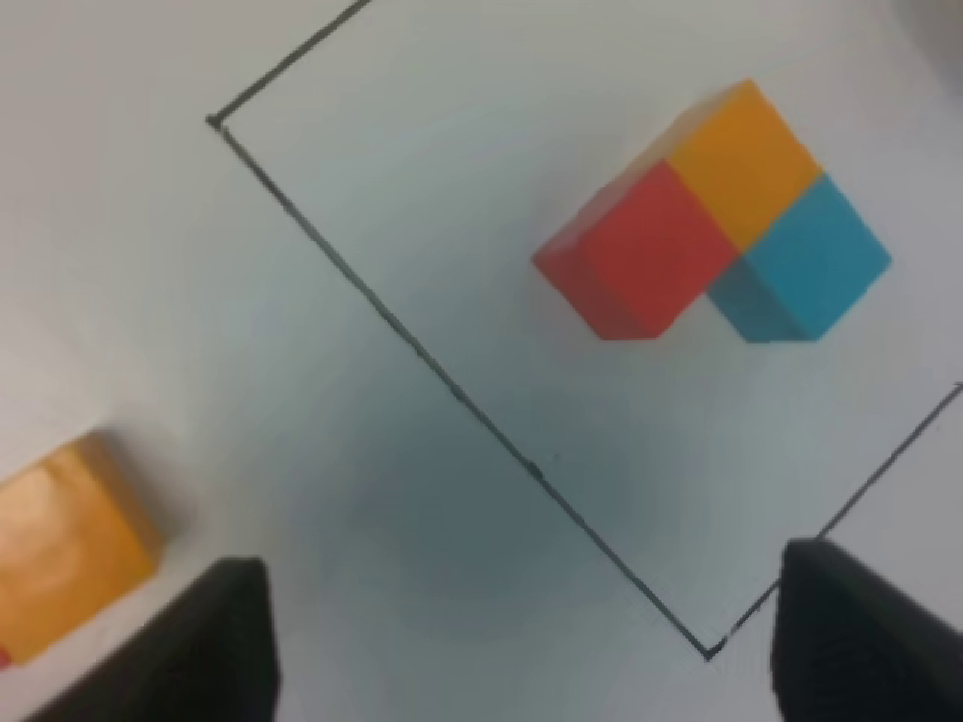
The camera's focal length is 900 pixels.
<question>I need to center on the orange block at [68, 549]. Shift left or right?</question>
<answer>left</answer>
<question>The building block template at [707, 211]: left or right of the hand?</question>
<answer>right</answer>
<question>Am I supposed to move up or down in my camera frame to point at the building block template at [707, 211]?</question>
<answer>up</answer>
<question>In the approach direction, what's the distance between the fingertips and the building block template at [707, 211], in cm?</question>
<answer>about 17.0 centimeters</answer>
